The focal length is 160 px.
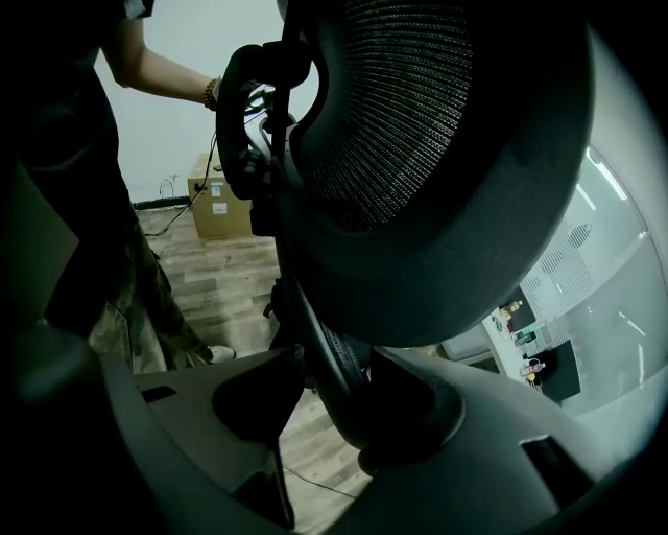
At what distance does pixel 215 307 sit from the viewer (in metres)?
0.89

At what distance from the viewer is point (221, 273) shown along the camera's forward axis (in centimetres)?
103.4

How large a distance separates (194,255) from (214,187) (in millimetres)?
554

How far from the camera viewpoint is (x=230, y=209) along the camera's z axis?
1.05 metres

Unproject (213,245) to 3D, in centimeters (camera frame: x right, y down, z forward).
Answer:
(-102.1, -19.2, 112.3)

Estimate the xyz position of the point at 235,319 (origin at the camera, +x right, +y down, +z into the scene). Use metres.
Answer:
(-0.657, 0.336, 0.908)

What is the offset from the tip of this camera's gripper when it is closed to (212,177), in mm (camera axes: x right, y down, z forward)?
(-804, -651, 692)

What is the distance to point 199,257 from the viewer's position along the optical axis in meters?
1.01

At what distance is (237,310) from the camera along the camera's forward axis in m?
0.94

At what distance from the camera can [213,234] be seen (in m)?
1.13

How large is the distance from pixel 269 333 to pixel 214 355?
365 millimetres

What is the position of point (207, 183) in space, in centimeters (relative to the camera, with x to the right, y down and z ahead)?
(-85.5, -56.3, 80.5)

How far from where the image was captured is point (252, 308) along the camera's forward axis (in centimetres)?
99.3

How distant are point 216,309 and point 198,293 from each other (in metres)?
0.19

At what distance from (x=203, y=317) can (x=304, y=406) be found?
2.780ft

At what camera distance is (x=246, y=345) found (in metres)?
0.85

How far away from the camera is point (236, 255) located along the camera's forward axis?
1164 millimetres

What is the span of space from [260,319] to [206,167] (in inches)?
45.26

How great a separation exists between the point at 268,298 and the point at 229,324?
326mm
